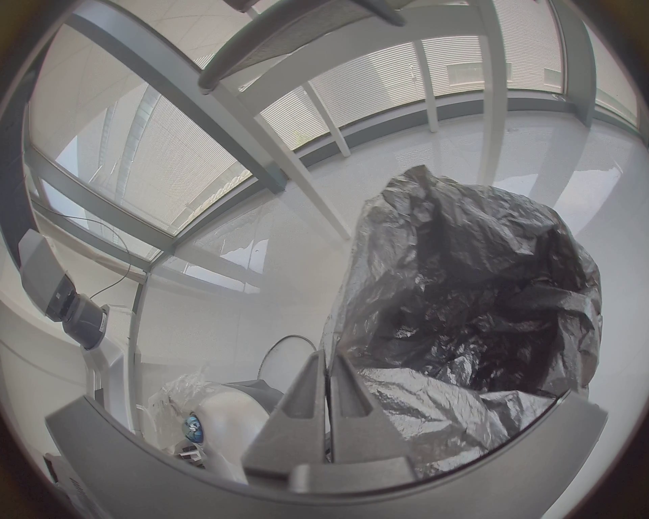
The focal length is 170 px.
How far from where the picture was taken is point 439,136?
0.44m

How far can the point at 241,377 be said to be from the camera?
0.47 m

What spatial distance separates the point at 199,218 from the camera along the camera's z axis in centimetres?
107.3

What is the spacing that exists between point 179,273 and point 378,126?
1497mm

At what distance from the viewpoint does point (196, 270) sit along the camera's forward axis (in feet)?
2.97

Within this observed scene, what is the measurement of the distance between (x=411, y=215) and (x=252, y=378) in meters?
0.58

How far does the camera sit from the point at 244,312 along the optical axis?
22.31 inches

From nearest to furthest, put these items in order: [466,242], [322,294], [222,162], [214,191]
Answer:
[466,242]
[322,294]
[222,162]
[214,191]

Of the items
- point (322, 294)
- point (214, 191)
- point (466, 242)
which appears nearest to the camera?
point (466, 242)

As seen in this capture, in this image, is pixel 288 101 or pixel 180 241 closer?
pixel 288 101

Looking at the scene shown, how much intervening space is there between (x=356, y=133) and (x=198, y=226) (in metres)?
1.21

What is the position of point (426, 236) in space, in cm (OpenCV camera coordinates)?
(8.5, -2.0, 13.2)

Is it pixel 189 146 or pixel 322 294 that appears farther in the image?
pixel 189 146

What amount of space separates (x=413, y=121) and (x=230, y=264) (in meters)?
0.93

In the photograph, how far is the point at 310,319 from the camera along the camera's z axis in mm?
433

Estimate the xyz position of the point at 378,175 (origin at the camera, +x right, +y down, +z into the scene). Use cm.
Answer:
(17.1, -26.3, 50.3)

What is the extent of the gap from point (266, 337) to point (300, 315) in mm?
141

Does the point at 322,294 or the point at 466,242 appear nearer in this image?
the point at 466,242

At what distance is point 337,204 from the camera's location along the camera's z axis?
542 mm

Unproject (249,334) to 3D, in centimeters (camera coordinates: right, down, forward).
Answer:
(-24.2, 24.1, 52.1)

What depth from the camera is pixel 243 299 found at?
0.59 metres

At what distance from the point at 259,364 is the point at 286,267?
1.018 feet

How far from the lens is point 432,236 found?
0.425ft
